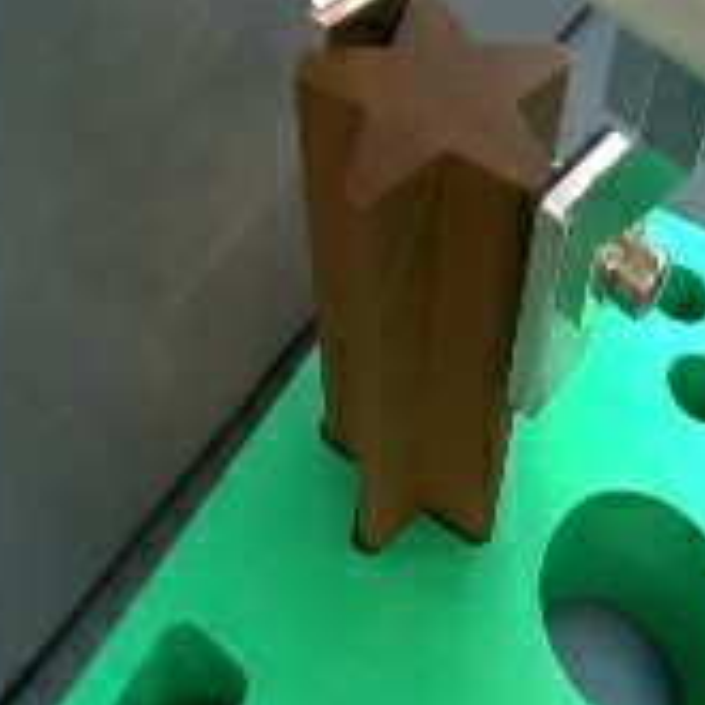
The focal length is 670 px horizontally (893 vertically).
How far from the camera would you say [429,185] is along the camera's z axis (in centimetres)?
11.5

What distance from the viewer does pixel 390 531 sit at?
17.4cm

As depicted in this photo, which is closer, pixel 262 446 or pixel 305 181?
pixel 305 181

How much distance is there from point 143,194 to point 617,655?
0.198 metres

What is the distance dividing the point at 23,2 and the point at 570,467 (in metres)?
0.204

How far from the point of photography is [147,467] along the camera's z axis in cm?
23.7

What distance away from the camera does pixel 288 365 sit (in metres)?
0.272

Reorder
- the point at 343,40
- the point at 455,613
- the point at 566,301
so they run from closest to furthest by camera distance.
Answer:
the point at 566,301
the point at 343,40
the point at 455,613

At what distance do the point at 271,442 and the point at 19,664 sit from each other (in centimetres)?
9.6

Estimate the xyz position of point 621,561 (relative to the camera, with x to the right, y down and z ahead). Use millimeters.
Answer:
(82, 48, 196)

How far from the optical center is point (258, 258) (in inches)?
10.56

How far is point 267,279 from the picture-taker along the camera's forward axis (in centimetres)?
27.0

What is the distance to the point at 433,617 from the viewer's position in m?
0.165

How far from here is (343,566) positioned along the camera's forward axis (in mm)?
174

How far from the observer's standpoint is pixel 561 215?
0.102 meters

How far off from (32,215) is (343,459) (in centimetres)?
11.9

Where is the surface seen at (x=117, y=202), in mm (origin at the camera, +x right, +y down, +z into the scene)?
(-80, -38, 240)

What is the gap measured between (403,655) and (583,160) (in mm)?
99

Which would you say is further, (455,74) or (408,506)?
(408,506)

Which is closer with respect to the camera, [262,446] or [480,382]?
[480,382]

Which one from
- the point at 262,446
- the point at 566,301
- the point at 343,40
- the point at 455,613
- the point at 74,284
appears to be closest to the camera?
the point at 566,301

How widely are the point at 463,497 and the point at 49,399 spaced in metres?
0.138

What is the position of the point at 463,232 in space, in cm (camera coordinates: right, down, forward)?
(2.0, -1.6, 11.9)
